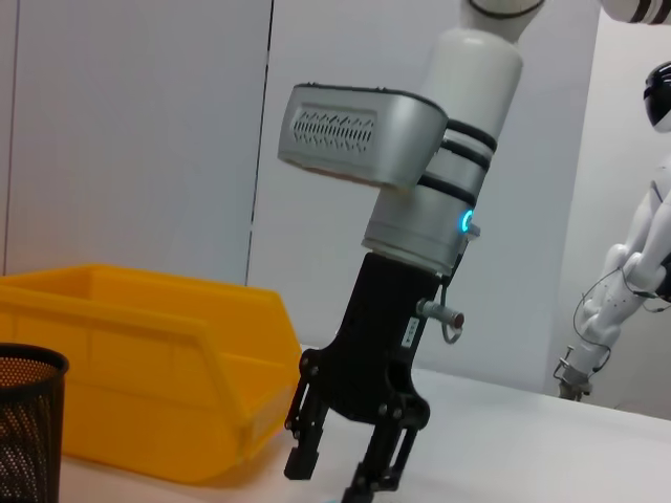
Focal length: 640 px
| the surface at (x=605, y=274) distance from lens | 2.031 m |
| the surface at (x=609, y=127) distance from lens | 2.295 m |
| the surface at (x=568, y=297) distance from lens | 2.396 m |
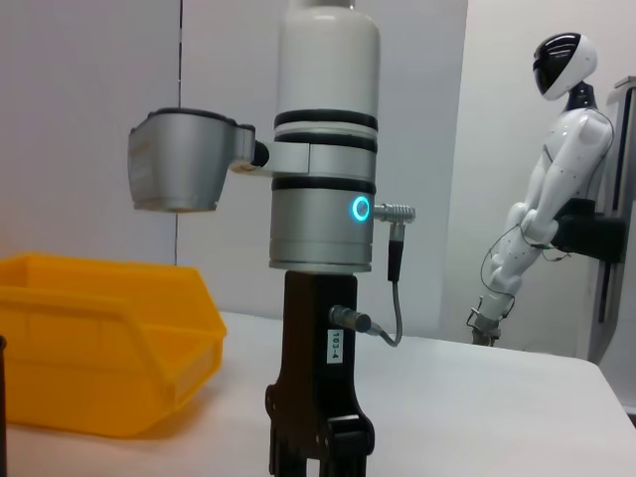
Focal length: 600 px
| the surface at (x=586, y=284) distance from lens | 1.998 m |
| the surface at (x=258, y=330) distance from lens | 0.827 m |
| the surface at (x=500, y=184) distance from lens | 2.454 m |
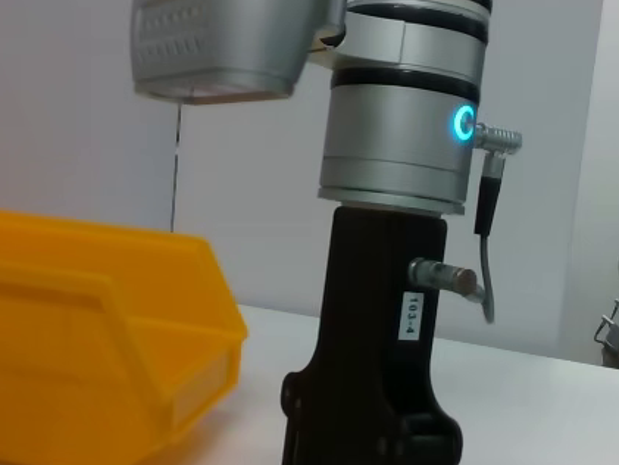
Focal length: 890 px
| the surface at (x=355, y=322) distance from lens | 0.300 m |
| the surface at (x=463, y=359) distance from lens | 0.787 m |
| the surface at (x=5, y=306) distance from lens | 0.494 m |
